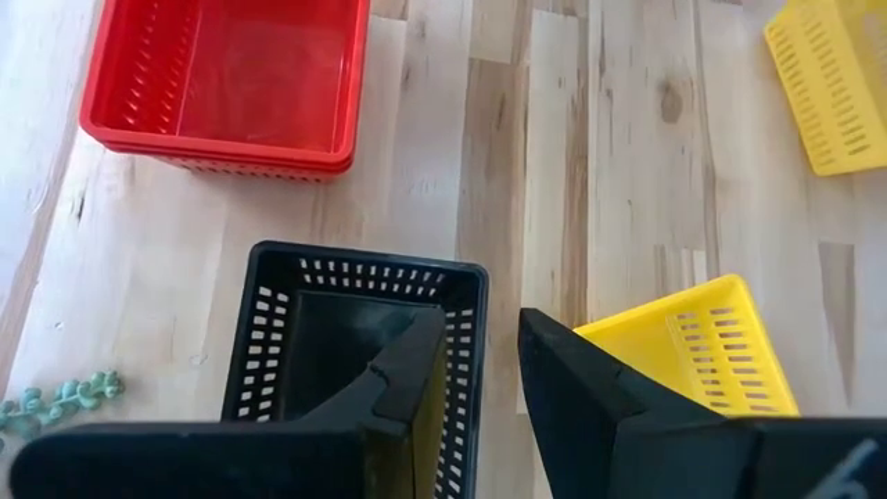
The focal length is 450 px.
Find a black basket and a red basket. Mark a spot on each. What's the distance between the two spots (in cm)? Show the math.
Black basket: pixel (334, 298), depth ≈ 26.1 cm
Red basket: pixel (223, 92), depth ≈ 26.3 cm
Offset in the image plane ≈ 13.9 cm
Depth offset = 26.3 − 26.1 = 0.2 cm
Straight-line distance = √(offset in the image plane² + depth offset²) = √(13.9² + 0.2²) = 13.9 cm
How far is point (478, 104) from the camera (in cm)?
30.4
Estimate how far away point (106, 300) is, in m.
0.241
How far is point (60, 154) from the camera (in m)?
0.251
